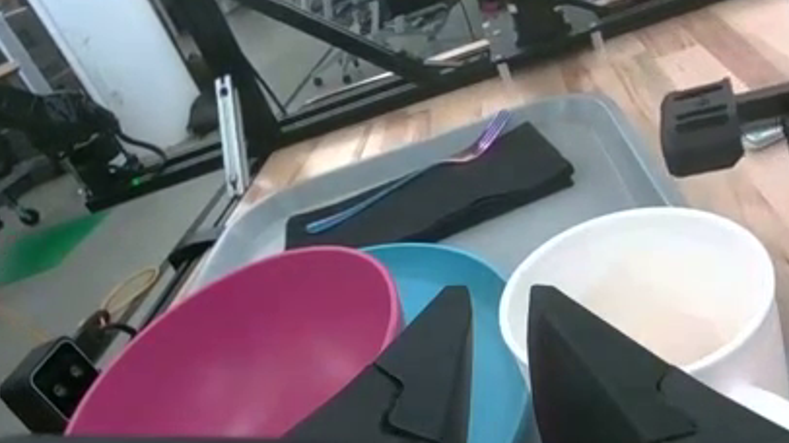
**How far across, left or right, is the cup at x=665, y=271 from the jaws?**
Right: 7.6 cm

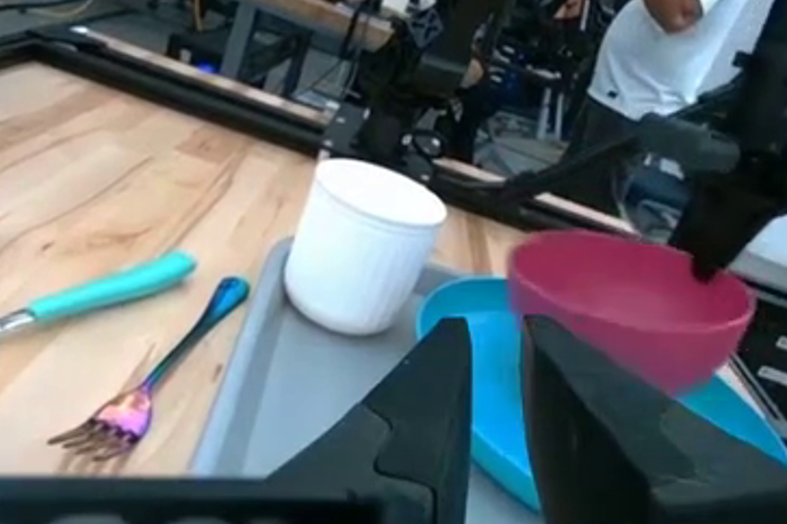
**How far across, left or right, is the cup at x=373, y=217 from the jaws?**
Left: 5.0 cm

